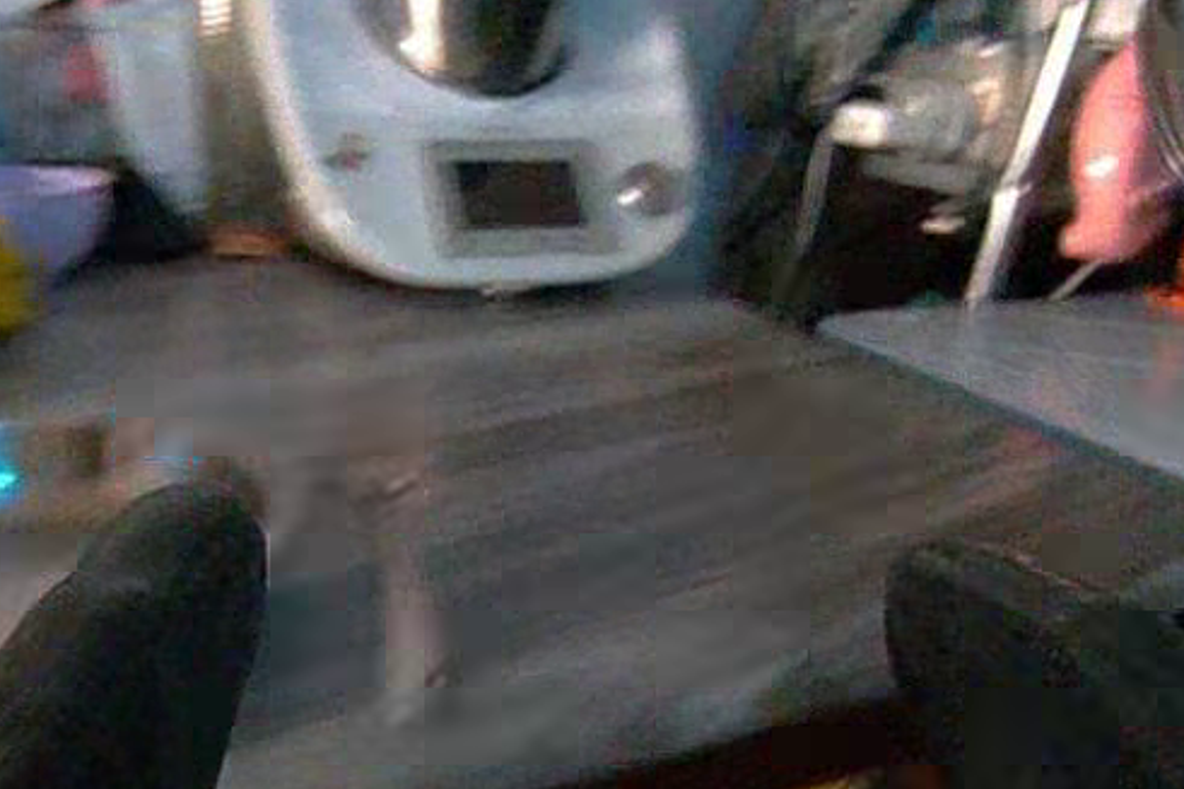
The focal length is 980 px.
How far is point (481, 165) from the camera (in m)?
0.627
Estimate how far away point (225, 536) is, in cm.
9.1
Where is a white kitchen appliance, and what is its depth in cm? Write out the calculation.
Position in the image: (476, 119)
Edges: (261, 104), (695, 104)
Span in the image = 695 - 261 = 434 px
Physical span ~ 29.5 cm
Depth = focal length * physical span / span in the image = 980 * 29.5 / 434 = 66.6 cm
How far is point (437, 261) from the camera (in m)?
0.606
